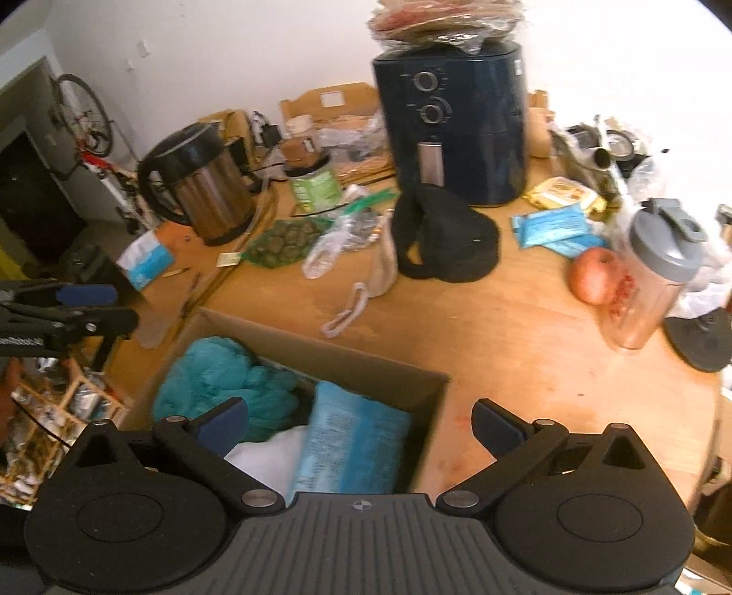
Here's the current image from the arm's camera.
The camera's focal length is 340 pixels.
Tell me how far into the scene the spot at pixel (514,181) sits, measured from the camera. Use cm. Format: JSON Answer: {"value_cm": 50.1}
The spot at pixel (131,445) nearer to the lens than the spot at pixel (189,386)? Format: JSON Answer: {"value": true}
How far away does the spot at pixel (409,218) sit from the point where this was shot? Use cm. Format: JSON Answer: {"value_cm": 44.8}
